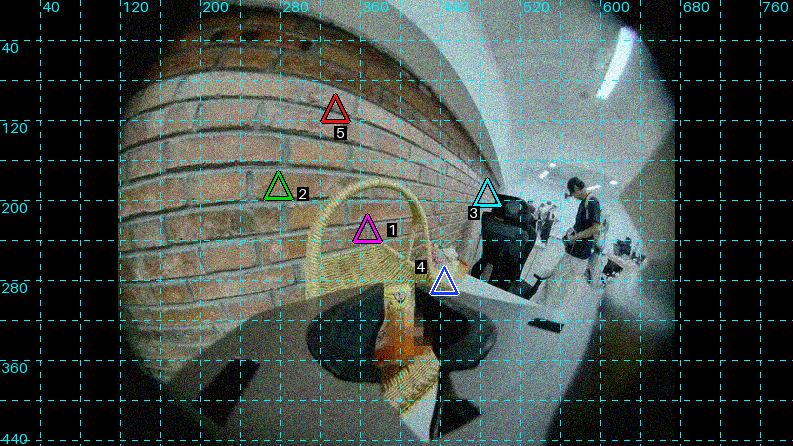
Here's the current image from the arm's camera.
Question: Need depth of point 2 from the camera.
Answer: 171 mm.

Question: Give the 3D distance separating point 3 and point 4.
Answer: 1405 mm.

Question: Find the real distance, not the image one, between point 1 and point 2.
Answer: 211 mm.

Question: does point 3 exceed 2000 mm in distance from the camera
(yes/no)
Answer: No.

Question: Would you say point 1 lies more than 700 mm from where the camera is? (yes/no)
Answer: No.

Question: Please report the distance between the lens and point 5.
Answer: 194 mm.

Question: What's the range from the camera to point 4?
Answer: 366 mm.

